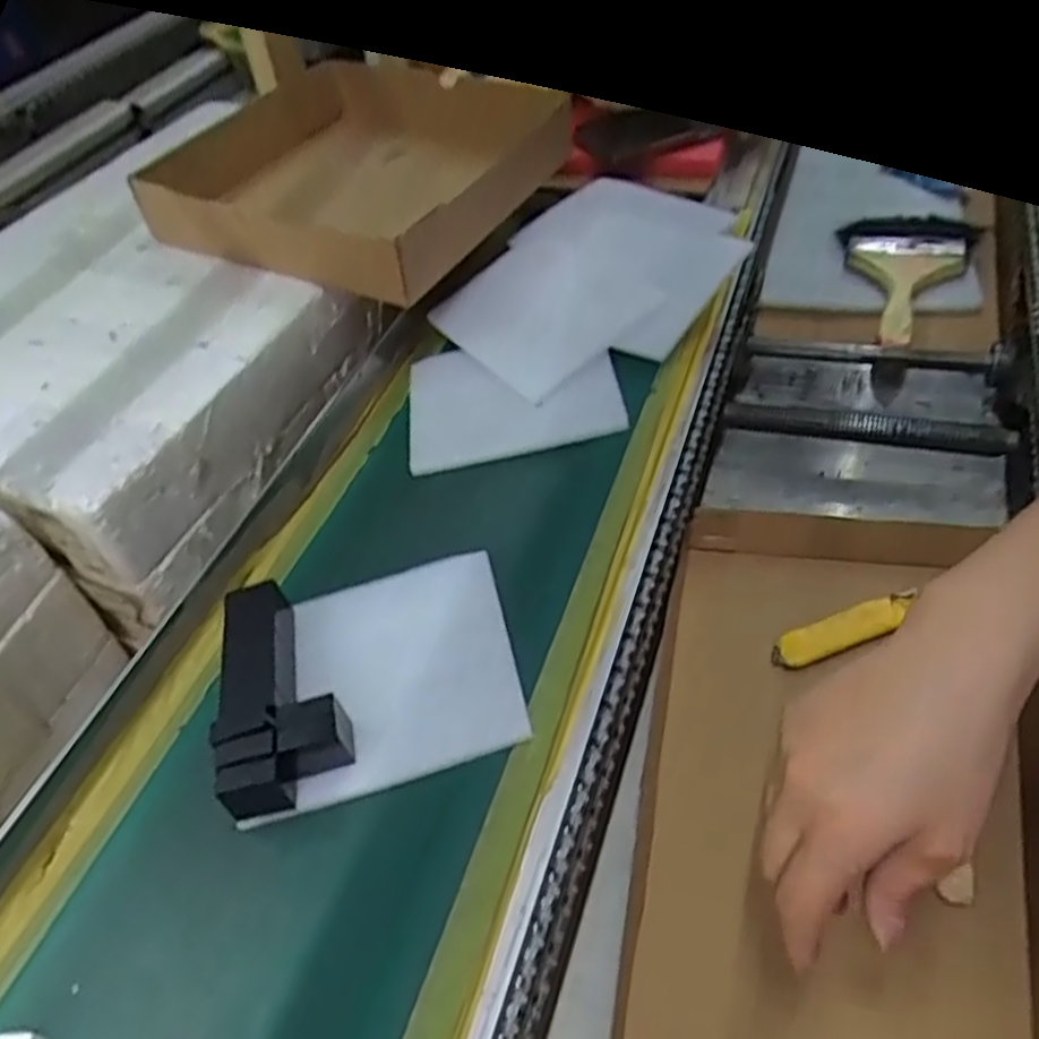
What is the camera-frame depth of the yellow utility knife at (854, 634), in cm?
47.6
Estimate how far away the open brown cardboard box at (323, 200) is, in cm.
58.7
